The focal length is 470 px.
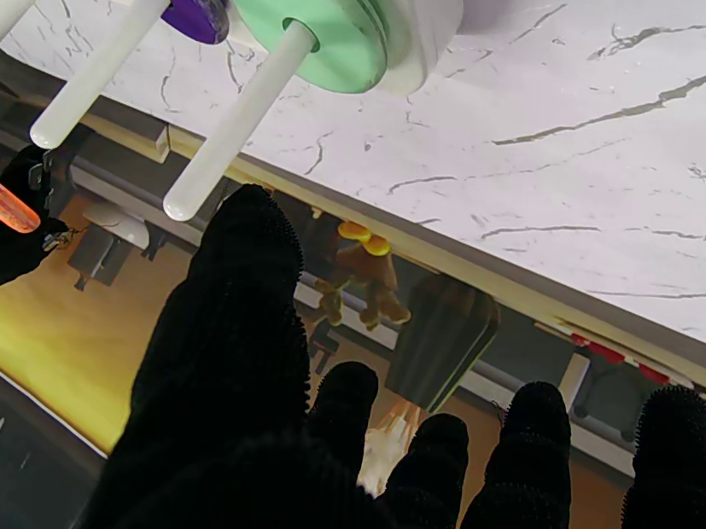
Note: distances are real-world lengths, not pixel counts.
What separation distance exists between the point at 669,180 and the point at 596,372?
458mm

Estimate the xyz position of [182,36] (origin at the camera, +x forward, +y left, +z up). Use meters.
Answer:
(0.355, 0.124, 0.167)

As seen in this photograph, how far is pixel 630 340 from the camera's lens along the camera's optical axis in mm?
569

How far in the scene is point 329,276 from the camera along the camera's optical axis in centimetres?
72.6

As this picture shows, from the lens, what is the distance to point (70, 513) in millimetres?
785

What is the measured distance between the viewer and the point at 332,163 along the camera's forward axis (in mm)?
417

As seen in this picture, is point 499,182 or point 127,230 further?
point 127,230

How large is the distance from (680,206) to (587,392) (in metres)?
0.443

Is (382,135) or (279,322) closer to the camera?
(279,322)

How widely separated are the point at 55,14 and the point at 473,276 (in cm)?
55.6

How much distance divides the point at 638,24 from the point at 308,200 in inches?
25.56

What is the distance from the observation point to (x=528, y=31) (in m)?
0.167

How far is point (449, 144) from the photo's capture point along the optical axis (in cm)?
27.4

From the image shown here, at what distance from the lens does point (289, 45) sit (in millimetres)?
158

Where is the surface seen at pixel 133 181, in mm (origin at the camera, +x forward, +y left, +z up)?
(914, 405, 155)

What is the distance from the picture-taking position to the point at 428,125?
26.8 cm

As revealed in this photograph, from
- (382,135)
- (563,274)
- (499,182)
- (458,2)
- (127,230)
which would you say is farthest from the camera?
(127,230)

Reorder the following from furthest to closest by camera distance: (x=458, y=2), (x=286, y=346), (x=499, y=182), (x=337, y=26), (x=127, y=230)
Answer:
(x=127, y=230) → (x=499, y=182) → (x=458, y=2) → (x=337, y=26) → (x=286, y=346)

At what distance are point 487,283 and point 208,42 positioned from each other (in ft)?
1.714

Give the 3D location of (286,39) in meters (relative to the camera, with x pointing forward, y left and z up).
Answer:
(0.158, 0.022, 0.075)

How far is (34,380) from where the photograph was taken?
2.851 ft

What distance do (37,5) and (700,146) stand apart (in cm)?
57.9

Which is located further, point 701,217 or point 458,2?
point 701,217
